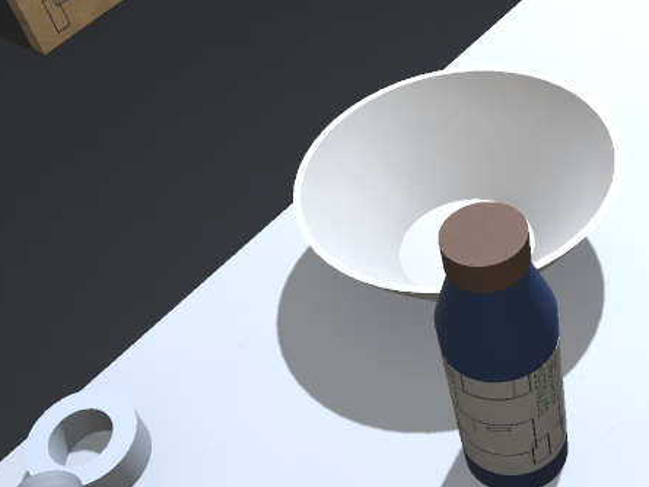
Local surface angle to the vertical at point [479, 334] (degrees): 19
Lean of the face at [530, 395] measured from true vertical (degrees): 0
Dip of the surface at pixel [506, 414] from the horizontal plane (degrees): 90
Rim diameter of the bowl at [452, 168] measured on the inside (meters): 0.15
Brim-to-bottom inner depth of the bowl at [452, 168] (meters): 0.05
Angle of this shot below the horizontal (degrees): 43
